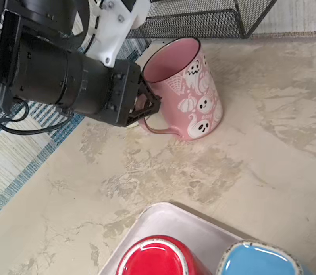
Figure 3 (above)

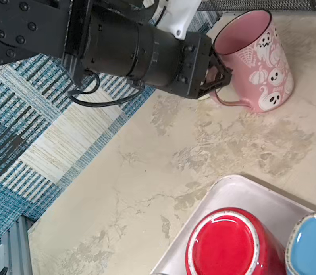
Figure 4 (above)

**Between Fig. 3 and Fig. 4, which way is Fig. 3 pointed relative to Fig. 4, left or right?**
Right

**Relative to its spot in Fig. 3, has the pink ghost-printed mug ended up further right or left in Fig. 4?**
Right

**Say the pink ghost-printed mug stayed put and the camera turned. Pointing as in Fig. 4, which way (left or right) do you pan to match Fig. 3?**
Right

